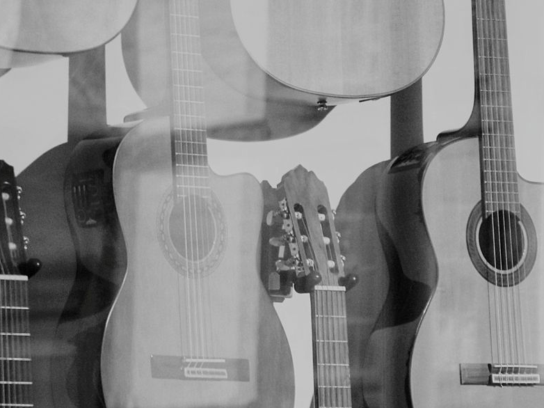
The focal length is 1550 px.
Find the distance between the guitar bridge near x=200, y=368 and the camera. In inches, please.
83.2
